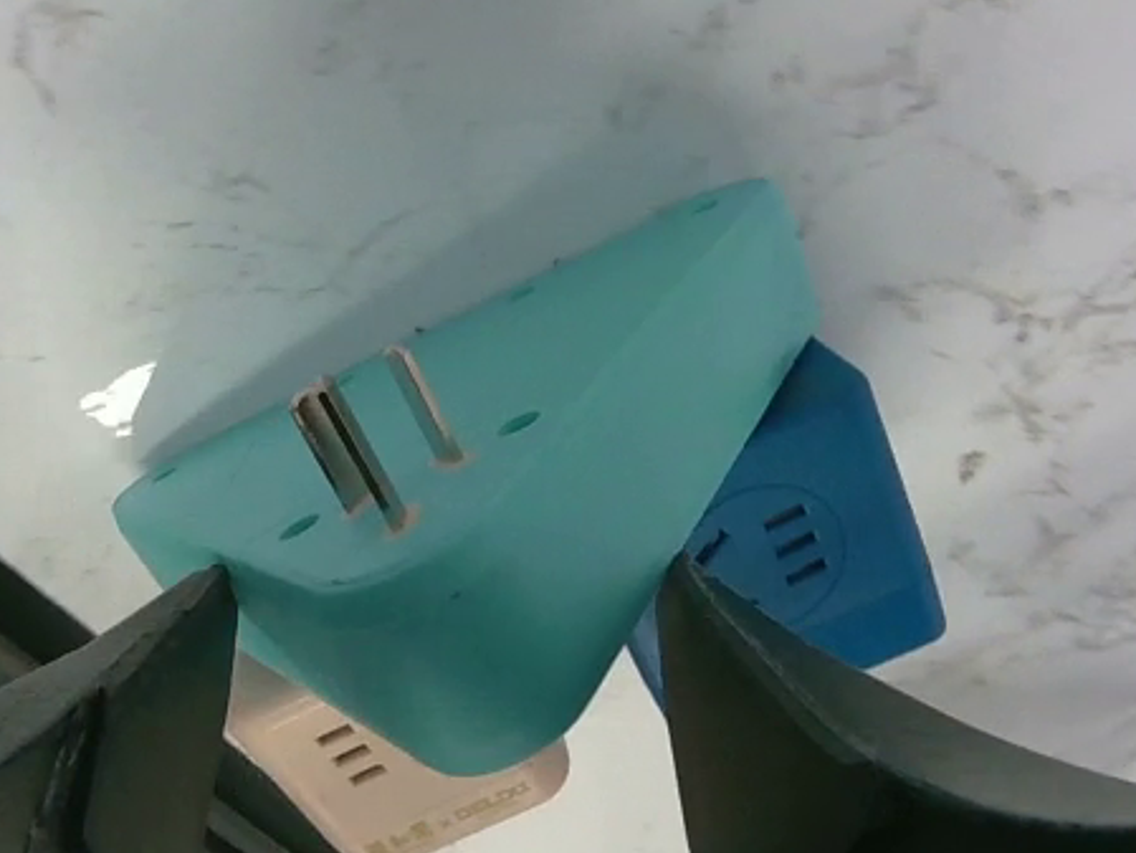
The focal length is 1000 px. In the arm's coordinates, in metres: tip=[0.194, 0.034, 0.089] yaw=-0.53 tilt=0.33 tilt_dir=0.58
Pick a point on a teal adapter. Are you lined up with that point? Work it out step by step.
Teal adapter: pixel (449, 532)
Going straight down, the gripper lands at: (443, 590)
Offset right in the picture ≈ -0.002 m
Offset up in the picture ≈ 0.027 m
Picture right, in the arm's axes = (cos(yaw), sin(yaw)) = (cos(-0.53), sin(-0.53)) = (0.863, -0.506)
Picture up, in the arm's axes = (-sin(yaw), cos(yaw)) = (0.506, 0.863)
Move = offset right × picture right + offset up × picture up = -0.002 × (0.863, -0.506) + 0.027 × (0.506, 0.863) = (0.012, 0.024) m
Goal = tip + move = (0.194, 0.034) + (0.012, 0.024) = (0.206, 0.058) m
Length of the move = √(0.012² + 0.024²) = 0.027 m
Lined up (within 0.02 m)? 0.027 ≥ 0.02, so no
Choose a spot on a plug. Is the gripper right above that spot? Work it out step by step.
Plug: pixel (370, 798)
Going straight down, the gripper lands at: (443, 590)
Offset right in the picture ≈ -0.013 m
Offset up in the picture ≈ -0.075 m
Picture right, in the arm's axes = (cos(yaw), sin(yaw)) = (cos(-0.53), sin(-0.53)) = (0.863, -0.506)
Picture up, in the arm's axes = (-sin(yaw), cos(yaw)) = (0.506, 0.863)
Move = offset right × picture right + offset up × picture up = -0.013 × (0.863, -0.506) + (-0.075) × (0.506, 0.863) = (-0.049, -0.058) m
Goal = tip + move = (0.194, 0.034) + (-0.049, -0.058) = (0.145, -0.024) m
Length of the move = √((-0.049)² + (-0.058)²) = 0.076 m
Lined up (within 0.02 m)? 0.076 ≥ 0.02, so no
